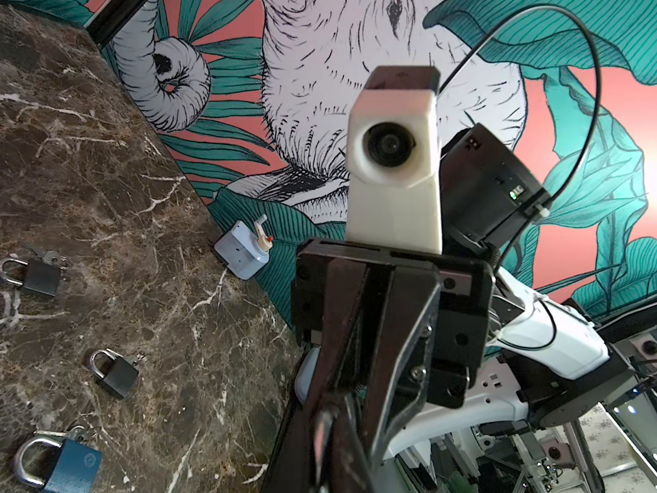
Input: To drag the blue padlock at (68, 485) away from the centre of the photo, which way should it be pulled, right or left? Answer in JSON.
Output: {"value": "left"}
Input: Suppose a robot must pull the blue padlock at (68, 485), not push it, so it ends up further off-centre in the image. Which side of the blue padlock at (68, 485) should the gripper hold, left or right? Answer in JSON.
Output: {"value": "left"}
